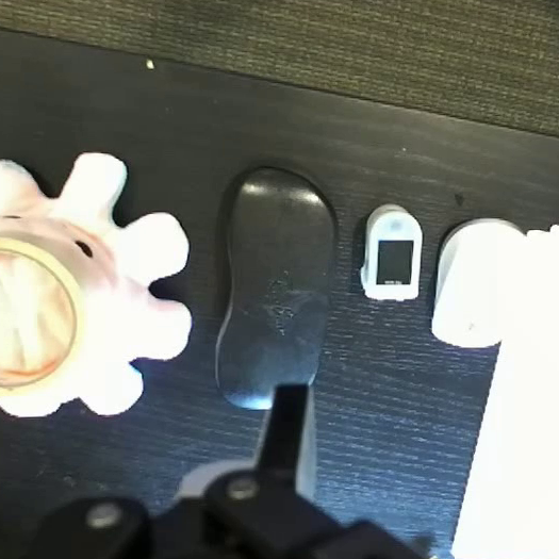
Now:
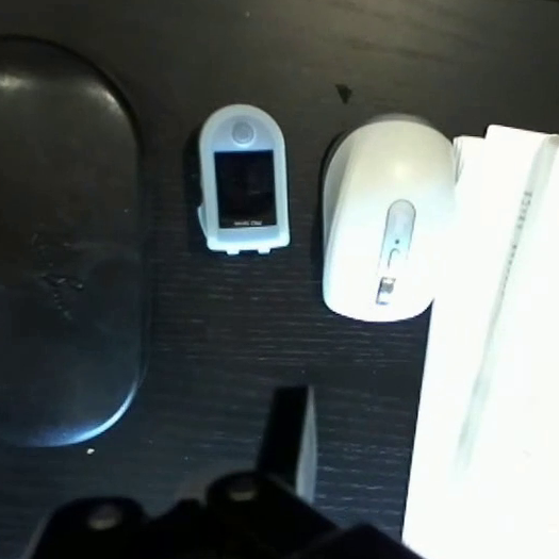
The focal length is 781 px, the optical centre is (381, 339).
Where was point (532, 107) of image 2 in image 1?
out of view
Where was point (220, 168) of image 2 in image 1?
[381, 249]
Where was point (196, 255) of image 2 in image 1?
[354, 295]
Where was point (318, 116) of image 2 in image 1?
[441, 213]
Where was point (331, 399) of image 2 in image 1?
[428, 394]
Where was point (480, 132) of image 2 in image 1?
[547, 228]
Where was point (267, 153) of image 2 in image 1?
[410, 242]
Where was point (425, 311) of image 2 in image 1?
[496, 344]
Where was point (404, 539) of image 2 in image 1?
[467, 493]
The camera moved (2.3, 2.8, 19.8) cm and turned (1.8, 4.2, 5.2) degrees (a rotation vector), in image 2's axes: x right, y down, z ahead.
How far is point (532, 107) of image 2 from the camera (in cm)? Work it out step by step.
In image 1: out of view, so can't triangulate
Estimated depth ≈ 37.9 cm
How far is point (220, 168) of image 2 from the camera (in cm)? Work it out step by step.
In image 1: (381, 249)
Lens distortion: small
Without the rotation = (381, 249) rotated by (-1.8, -4.2, -5.2) degrees = (317, 276)
Shift in y = 276 - 168 = 108 px
Pixels from centre = 276 - 339 = -63 px
Depth = (focal length * move down - pixels from centre * move ahead) / shift = (781 * 2.8 - (-63) * 19.8) / 108 = (2186.8 - (-1247.4)) / 108 = 3434.2 / 108 = 31.8 cm
